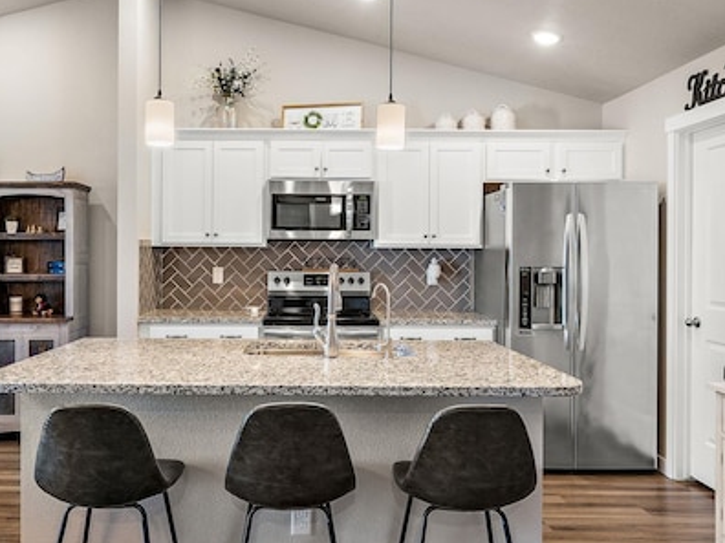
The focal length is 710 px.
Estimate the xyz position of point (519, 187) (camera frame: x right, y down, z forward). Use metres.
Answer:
(0.96, -0.52, 4.52)

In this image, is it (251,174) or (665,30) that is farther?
(251,174)

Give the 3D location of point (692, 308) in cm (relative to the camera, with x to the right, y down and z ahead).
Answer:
(199, 22, 448)

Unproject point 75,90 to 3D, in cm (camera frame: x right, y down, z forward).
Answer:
(-225, -142, 538)

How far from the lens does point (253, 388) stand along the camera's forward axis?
89.9 inches

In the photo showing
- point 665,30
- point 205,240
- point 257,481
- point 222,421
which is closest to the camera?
point 257,481

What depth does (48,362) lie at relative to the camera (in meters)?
2.63

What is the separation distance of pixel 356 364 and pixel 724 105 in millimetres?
2592

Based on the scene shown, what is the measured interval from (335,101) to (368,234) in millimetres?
1151

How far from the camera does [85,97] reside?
5.38 meters

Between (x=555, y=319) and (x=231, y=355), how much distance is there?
2.36 m

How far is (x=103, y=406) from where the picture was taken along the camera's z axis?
2.11 meters

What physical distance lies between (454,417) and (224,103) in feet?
12.3

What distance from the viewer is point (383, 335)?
474cm

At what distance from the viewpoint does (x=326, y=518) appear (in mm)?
2480

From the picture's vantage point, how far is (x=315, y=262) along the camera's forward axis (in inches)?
213

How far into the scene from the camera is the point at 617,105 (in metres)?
5.28

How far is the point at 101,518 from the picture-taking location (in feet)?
8.33

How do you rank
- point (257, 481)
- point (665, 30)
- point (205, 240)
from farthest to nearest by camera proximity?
1. point (205, 240)
2. point (665, 30)
3. point (257, 481)

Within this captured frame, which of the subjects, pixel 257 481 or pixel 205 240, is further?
pixel 205 240

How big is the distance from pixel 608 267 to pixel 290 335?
2065 mm

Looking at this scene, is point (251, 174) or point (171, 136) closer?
point (171, 136)

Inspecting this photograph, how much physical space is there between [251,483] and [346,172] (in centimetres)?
323
